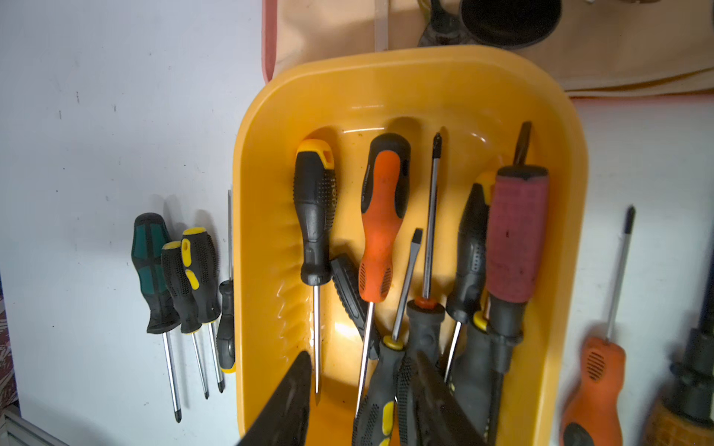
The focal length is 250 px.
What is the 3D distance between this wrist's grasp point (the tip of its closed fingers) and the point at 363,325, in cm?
8.7

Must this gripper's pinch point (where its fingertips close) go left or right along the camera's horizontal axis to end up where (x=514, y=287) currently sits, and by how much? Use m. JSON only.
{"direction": "right", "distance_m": 0.068}

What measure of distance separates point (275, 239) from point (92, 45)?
300 mm

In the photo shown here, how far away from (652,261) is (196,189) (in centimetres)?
33.4

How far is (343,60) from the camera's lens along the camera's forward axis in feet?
0.38

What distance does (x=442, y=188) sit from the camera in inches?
6.54

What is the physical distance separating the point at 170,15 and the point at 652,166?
36.9 centimetres

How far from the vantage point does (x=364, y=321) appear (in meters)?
0.18

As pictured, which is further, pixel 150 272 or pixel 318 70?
pixel 150 272

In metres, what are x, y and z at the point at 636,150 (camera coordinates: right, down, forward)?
(0.152, -0.036, 0.135)

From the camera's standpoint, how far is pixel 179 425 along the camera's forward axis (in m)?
0.28

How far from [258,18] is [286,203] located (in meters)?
0.14

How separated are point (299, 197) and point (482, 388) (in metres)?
0.15

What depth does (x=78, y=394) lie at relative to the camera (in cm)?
33.9

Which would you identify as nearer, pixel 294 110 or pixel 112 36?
pixel 294 110

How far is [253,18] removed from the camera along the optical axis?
0.652ft

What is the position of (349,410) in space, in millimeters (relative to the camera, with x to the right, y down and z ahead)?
(-6, 143, 202)

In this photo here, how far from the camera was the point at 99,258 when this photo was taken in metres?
0.29

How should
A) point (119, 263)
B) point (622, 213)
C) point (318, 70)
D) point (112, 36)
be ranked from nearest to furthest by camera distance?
point (318, 70)
point (622, 213)
point (112, 36)
point (119, 263)

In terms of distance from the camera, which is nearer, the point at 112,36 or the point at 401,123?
the point at 401,123

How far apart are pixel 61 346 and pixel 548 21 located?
1.970ft

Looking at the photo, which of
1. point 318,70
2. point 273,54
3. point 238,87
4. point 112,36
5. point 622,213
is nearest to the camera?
point 318,70

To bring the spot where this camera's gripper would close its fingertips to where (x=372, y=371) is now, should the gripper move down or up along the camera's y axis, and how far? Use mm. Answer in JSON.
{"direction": "down", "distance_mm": 57}

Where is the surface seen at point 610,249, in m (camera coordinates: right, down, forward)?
(0.146, 0.015, 0.144)

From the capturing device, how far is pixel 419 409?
0.285 ft

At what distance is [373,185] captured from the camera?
0.502 ft

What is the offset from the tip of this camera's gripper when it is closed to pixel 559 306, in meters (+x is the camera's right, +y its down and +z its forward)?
(0.080, -0.019, 0.004)
